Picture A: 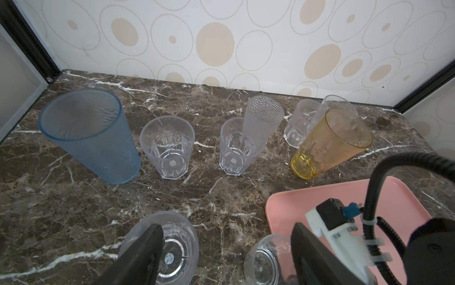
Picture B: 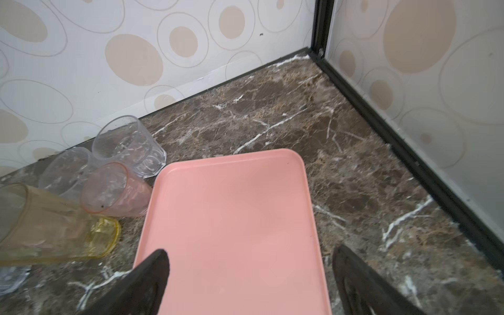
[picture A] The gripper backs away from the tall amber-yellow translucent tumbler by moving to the left.
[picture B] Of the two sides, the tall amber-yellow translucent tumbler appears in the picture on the left.
